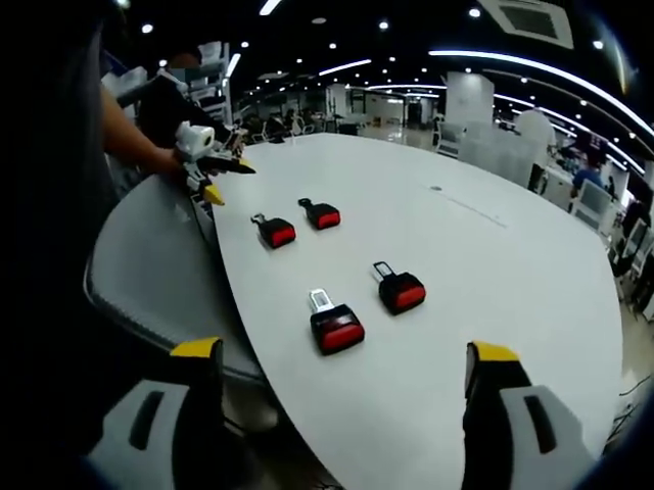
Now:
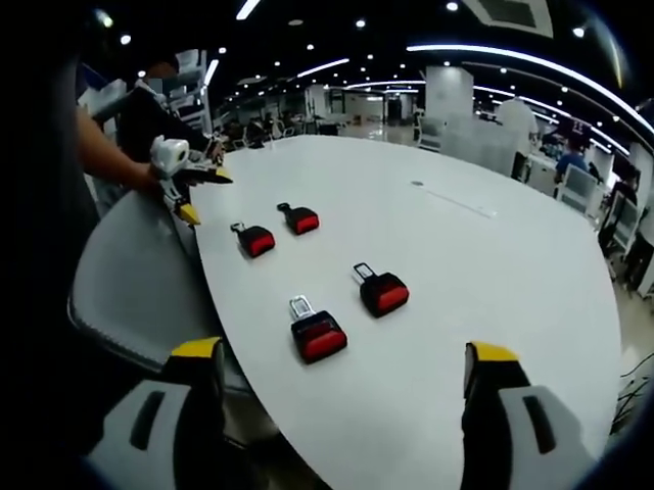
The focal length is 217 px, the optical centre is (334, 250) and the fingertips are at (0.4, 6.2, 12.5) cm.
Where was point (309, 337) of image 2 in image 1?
[327, 329]
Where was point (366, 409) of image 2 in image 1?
[379, 404]
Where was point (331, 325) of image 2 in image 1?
[350, 318]
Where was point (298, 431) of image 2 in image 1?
[310, 422]
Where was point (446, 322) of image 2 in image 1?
[458, 323]
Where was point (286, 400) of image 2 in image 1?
[300, 391]
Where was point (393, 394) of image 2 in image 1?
[406, 390]
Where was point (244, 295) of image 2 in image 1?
[264, 285]
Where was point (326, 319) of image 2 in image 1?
[345, 312]
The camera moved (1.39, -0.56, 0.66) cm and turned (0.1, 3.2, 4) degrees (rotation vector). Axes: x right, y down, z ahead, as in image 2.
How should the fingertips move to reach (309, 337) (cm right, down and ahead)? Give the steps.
Match in image 1: (327, 329)
Lens distortion: too large to triangulate
Depth by eye ≈ 20.6 cm
Right of the camera ≈ -2.5 cm
Down from the camera ≈ 8.8 cm
Offset = (right, down, depth) − fingertips = (-2.5, 8.8, 20.6) − (0.4, 6.2, 12.5) = (-2.9, 2.6, 8.1) cm
Would closing now pinch that exact spot? no
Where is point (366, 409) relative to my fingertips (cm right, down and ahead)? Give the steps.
Match in image 1: (379, 404)
Lens distortion: too large to triangulate
Depth by eye ≈ 16.2 cm
Right of the camera ≈ 3.0 cm
Down from the camera ≈ 15.0 cm
Offset = (right, down, depth) − fingertips = (3.0, 15.0, 16.2) − (0.4, 6.2, 12.5) = (2.6, 8.8, 3.7) cm
Would closing now pinch that exact spot? no
